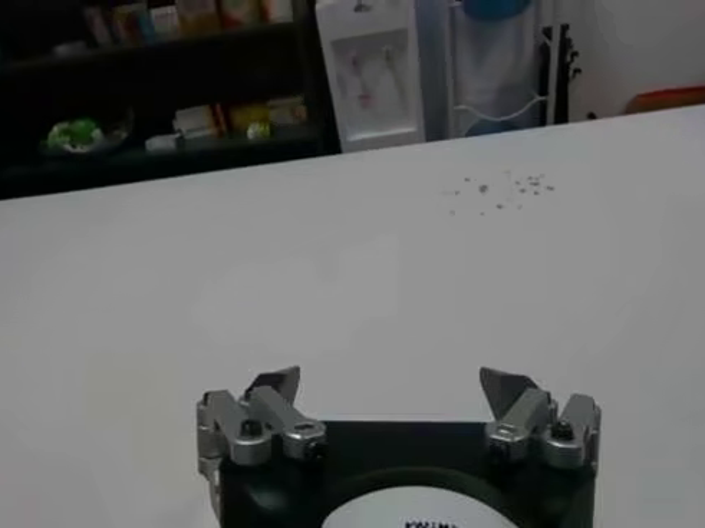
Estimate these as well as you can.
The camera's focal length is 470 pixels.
<question>Camera distance of the point at (282, 134)? Reply in plain English.</question>
<answer>The camera sees the point at (282, 134) at a depth of 1.78 m.</answer>
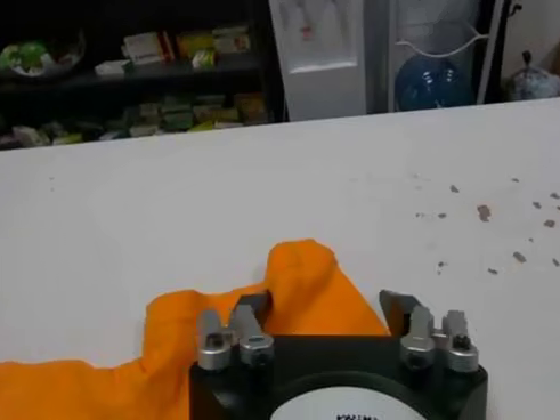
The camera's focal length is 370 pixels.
<question>Camera distance of the point at (161, 48)? Reply in plain English.</question>
<answer>The camera sees the point at (161, 48) at a depth of 1.60 m.</answer>
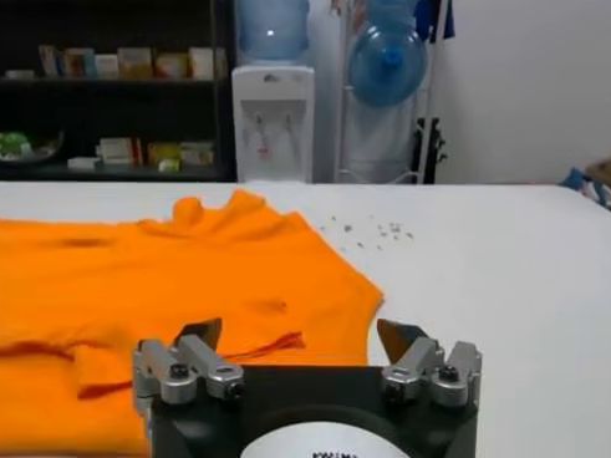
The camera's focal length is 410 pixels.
<question>Camera distance of the point at (35, 425)? Reply in plain English.</question>
<answer>The camera sees the point at (35, 425) at a depth of 0.22 m.</answer>
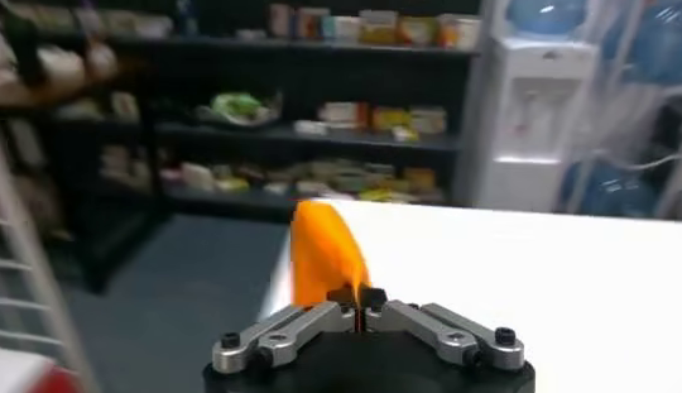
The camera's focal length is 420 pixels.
<question>Camera distance of the point at (185, 86)? Reply in plain English.</question>
<answer>The camera sees the point at (185, 86) at a depth of 2.00 m.</answer>
